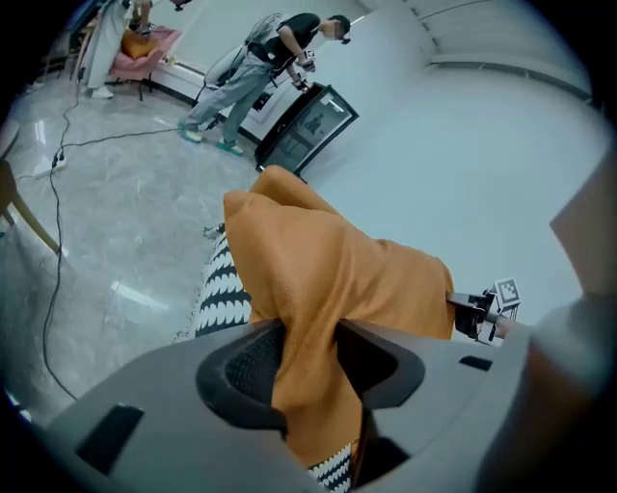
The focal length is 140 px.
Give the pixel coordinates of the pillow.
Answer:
(329,259)

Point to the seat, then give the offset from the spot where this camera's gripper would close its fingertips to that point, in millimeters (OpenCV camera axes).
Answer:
(223, 288), offset (-199, 38, 184)

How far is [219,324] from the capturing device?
0.796 ft

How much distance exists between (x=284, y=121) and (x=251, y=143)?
65.8 cm

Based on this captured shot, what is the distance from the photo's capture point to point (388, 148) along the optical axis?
101.9 cm

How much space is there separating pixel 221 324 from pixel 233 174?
1.248 meters

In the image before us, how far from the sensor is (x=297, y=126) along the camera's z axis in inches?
43.03

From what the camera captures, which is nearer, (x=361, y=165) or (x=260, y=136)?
(x=361, y=165)

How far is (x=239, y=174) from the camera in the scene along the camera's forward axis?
3.790ft

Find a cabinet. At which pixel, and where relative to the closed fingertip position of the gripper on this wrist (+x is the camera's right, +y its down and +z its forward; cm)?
[308, 125], offset (-0.4, -115.1, 97.2)

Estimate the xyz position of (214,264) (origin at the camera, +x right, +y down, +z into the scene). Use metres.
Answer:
(-0.246, 0.044, 0.342)

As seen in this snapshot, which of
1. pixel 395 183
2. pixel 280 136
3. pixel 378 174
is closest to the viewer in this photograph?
pixel 395 183

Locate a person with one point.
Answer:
[261, 62]

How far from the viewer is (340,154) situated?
1579 mm

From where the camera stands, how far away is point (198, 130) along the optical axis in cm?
101.4

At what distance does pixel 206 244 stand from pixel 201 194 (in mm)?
366

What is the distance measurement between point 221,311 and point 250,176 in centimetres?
133.3

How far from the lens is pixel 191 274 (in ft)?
1.799

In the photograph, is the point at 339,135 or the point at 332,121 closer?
the point at 332,121

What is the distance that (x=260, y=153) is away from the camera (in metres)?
1.469

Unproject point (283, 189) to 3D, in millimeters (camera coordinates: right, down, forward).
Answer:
(-70, -166, 393)
